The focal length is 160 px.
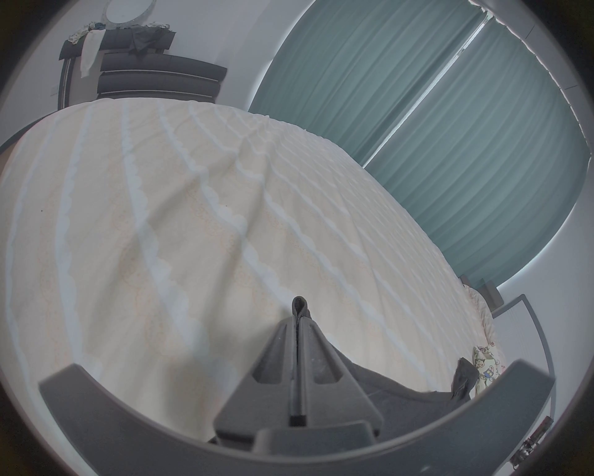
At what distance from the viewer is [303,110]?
4.497ft

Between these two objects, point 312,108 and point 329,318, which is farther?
point 312,108

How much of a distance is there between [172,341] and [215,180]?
0.170 meters

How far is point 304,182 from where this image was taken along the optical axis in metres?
0.306

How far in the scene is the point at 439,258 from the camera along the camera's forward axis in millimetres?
714

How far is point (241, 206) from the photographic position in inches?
6.67

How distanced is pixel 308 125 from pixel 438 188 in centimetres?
131.8

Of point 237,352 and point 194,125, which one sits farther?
point 194,125

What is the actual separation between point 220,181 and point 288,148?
0.943ft

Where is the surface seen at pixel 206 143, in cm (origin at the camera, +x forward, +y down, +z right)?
(21.5, -15.2, -14.5)

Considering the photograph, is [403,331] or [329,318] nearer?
[329,318]

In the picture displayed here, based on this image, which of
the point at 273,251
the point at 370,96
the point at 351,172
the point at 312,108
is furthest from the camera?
the point at 312,108

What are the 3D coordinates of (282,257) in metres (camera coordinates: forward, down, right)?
(0.163, 0.019, -0.014)

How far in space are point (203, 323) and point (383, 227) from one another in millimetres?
440

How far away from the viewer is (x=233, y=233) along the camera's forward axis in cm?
14.2

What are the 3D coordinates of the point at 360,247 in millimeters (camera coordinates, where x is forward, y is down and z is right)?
(261, 16, 108)

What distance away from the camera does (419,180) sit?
1073 mm

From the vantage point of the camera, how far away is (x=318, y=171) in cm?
39.9

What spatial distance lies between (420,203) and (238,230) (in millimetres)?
1498

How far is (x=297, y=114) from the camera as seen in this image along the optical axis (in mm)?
1420

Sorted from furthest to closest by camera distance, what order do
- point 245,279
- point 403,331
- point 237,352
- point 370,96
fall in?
point 370,96, point 403,331, point 245,279, point 237,352

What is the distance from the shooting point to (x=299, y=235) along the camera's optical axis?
0.646 ft

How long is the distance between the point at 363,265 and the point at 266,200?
0.172 m
